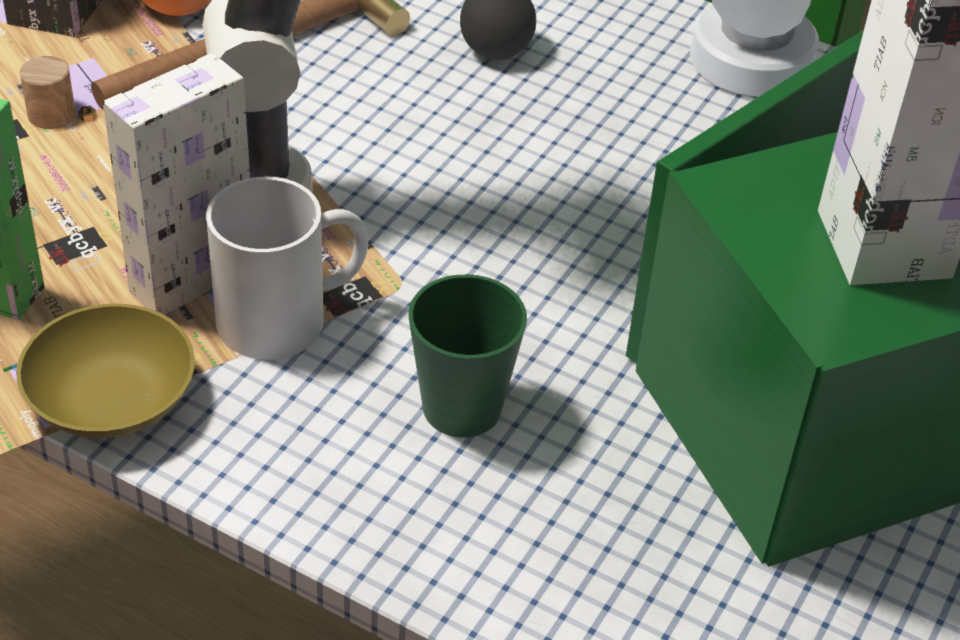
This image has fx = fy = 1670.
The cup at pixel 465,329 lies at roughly 115.6 cm from the camera.
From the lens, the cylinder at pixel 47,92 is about 133.4 cm away.
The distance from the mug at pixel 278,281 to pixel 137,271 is 12.5 cm.
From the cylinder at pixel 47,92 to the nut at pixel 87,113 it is 4.9 cm.
